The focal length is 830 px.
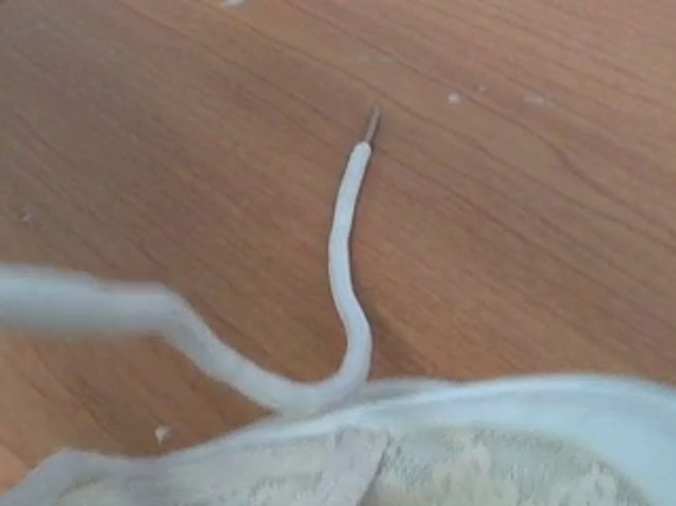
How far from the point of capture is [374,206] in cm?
23.9

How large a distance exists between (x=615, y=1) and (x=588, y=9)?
0.035 ft

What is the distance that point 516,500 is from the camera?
0.424 feet

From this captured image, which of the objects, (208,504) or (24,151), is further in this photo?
(24,151)

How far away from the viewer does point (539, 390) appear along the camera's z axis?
13.8 centimetres

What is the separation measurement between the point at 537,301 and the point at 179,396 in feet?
0.302

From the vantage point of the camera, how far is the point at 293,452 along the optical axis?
0.435ft

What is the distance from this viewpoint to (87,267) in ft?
0.756

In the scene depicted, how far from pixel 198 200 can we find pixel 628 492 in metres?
0.157

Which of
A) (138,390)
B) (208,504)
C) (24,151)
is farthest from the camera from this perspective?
(24,151)

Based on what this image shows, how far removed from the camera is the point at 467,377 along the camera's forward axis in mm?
198

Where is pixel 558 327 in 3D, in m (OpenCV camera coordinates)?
(0.053, 0.018, 0.206)

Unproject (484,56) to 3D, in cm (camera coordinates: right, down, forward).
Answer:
(4.7, -6.4, 28.1)

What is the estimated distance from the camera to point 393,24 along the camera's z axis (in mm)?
298

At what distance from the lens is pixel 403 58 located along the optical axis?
284 mm

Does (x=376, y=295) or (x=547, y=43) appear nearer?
(x=376, y=295)

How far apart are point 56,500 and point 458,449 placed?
0.064 m

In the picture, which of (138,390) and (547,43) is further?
(547,43)

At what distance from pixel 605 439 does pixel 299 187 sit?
0.137 metres

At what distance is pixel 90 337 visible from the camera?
214 mm

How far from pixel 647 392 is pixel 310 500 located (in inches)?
2.26

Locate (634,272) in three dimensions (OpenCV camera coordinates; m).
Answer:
(0.074, 0.005, 0.215)

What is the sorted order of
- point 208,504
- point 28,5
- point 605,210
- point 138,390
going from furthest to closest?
point 28,5
point 605,210
point 138,390
point 208,504
